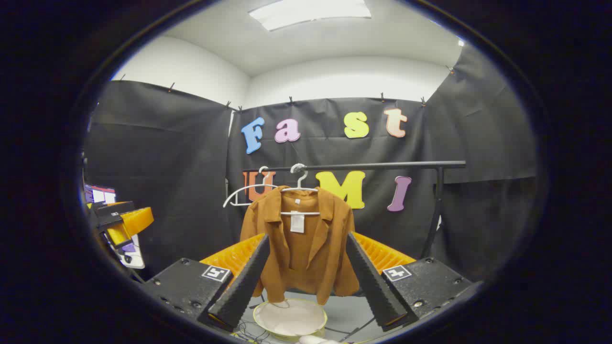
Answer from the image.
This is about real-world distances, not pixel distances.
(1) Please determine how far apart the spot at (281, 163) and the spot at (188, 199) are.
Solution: 848 mm.
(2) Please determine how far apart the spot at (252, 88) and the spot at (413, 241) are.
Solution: 2789 mm.
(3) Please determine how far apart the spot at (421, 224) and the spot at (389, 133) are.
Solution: 841 mm.
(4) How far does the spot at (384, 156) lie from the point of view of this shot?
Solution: 1013 mm.
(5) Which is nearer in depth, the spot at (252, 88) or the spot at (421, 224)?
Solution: The spot at (421, 224).
